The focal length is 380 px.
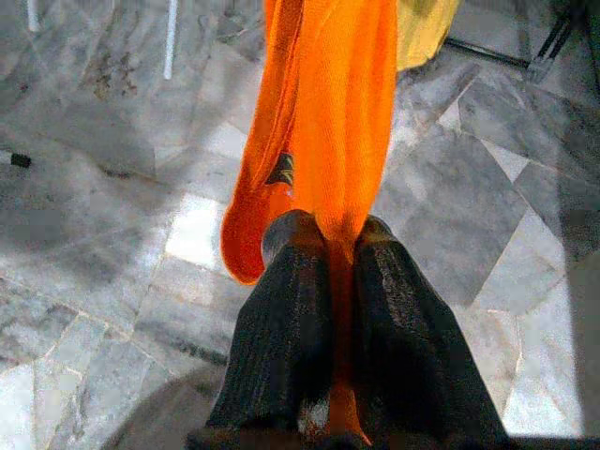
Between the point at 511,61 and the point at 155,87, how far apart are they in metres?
0.969

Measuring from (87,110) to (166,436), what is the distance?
737mm

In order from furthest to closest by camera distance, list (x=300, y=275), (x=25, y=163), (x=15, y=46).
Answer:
(x=15, y=46) > (x=25, y=163) > (x=300, y=275)

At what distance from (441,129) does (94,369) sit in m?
0.904

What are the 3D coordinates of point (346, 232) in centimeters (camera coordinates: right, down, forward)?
(0.9, 0.2, 7.7)

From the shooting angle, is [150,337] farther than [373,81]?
Yes

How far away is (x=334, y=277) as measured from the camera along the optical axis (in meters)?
0.076

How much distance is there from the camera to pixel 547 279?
82.4 centimetres

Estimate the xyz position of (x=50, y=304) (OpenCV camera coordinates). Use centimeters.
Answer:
(-46.1, 14.8, 69.0)

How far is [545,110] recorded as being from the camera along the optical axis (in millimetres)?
998

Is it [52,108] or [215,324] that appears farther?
[52,108]

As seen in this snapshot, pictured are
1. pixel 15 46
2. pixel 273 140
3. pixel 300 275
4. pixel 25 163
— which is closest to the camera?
pixel 300 275

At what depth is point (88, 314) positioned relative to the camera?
69.0 centimetres

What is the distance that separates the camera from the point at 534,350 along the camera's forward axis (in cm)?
76.6

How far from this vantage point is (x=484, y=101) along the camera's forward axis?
0.995 m

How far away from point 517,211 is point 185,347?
0.776 meters

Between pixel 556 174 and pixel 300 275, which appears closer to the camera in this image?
pixel 300 275

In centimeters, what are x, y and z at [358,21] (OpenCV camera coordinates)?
(1.2, -4.2, 7.8)

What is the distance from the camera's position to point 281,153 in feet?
0.533

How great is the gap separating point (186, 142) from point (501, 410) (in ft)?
2.833

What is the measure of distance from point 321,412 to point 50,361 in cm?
75.7

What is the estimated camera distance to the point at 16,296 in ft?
2.262

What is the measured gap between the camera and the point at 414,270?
0.069m
